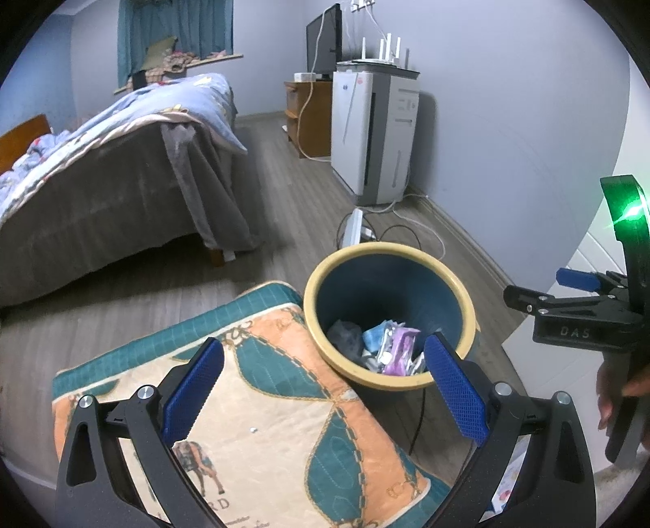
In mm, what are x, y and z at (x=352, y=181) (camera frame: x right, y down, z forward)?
(116, -372, 1027)

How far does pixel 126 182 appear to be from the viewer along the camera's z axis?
0.488 metres

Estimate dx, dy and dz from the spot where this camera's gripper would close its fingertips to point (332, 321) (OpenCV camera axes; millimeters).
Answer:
(13, 66, 338)

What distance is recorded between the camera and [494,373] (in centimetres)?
50.2

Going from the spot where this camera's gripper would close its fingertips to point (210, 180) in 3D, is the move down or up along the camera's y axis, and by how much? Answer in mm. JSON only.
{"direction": "up", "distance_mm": 263}

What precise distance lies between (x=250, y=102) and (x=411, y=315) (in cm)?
299.1

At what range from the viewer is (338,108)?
950mm

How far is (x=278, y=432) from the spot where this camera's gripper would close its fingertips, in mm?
198

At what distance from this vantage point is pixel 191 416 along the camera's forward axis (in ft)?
0.235

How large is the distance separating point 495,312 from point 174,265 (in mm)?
1078

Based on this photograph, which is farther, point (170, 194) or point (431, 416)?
point (170, 194)

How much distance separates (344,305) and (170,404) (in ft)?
1.371

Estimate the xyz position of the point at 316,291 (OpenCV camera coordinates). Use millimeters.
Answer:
(-13, 33, 362)

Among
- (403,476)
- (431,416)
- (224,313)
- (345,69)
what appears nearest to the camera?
(403,476)

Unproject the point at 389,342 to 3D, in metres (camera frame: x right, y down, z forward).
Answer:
(0.120, 0.139, 0.444)

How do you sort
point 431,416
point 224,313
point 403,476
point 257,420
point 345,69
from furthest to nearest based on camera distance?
1. point 345,69
2. point 431,416
3. point 224,313
4. point 257,420
5. point 403,476

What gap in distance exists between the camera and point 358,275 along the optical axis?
17.64 inches

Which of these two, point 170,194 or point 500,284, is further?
point 500,284

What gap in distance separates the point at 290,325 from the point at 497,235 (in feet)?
2.332

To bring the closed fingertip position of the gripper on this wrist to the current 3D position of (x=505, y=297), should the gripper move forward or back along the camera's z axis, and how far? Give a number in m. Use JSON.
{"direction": "forward", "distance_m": 0.034}

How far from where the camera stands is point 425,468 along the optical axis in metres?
0.362

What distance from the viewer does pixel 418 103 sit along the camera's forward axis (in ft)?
2.542

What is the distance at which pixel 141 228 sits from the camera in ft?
1.890

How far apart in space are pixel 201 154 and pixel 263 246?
39.6cm

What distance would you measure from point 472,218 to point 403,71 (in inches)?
23.50

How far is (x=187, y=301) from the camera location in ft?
2.170

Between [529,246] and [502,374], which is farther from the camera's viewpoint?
[529,246]
